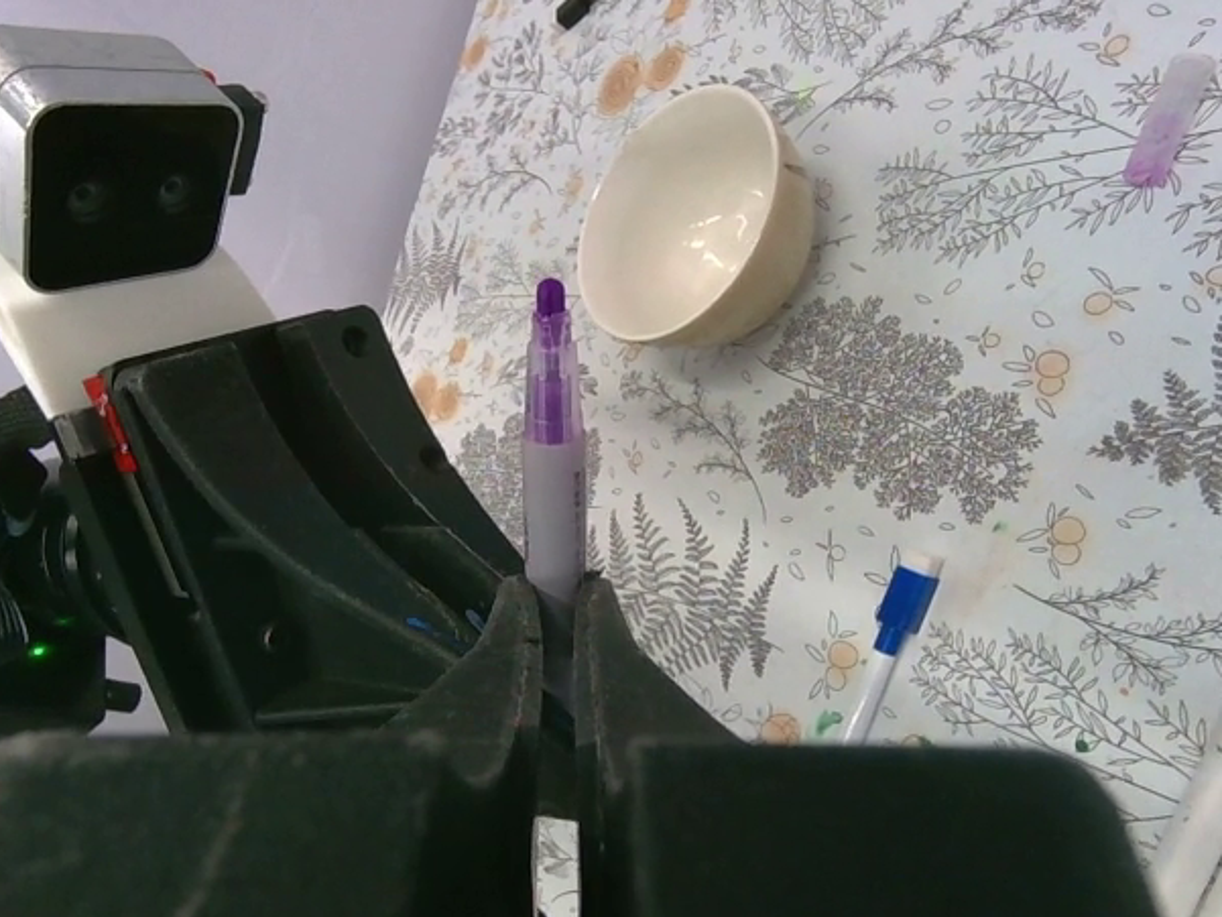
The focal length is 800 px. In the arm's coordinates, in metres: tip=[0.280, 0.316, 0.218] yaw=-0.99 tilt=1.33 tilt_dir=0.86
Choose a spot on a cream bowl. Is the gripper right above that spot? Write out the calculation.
Cream bowl: pixel (700, 222)
Where the gripper would land: (1007, 677)
Gap right in the image ≈ -0.095 m
Gap up in the image ≈ 0.226 m
Image right, in the arm's axes = (cos(yaw), sin(yaw)) = (cos(-0.99), sin(-0.99)) = (0.549, -0.836)
Image up, in the arm's axes = (-sin(yaw), cos(yaw)) = (0.836, 0.549)
Move = gap right · image right + gap up · image up = -0.095 · (0.549, -0.836) + 0.226 · (0.836, 0.549) = (0.137, 0.203) m
Target = tip + move = (0.280, 0.316) + (0.137, 0.203) = (0.417, 0.519) m
Distance to move = √(0.137² + 0.203²) = 0.245 m
Lined up (within 0.02 m)? 0.245 ≥ 0.02, so no
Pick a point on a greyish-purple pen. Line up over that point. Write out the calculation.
Greyish-purple pen: pixel (556, 421)
Where the gripper would land: (1007, 677)
Gap right in the image ≈ 0.023 m (as if seen from straight overhead; perspective puts the point's pixel left of the landing spot)
Gap up in the image ≈ 0.022 m
Image right, in the arm's axes = (cos(yaw), sin(yaw)) = (cos(-0.99), sin(-0.99)) = (0.549, -0.836)
Image up, in the arm's axes = (-sin(yaw), cos(yaw)) = (0.836, 0.549)
Move = gap right · image right + gap up · image up = 0.023 · (0.549, -0.836) + 0.022 · (0.836, 0.549) = (0.031, -0.007) m
Target = tip + move = (0.280, 0.316) + (0.031, -0.007) = (0.311, 0.309) m
Distance to move = √(0.031² + (-0.007)²) = 0.032 m
Lined up to begin with (within 0.02 m)? 0.032 ≥ 0.02, so no
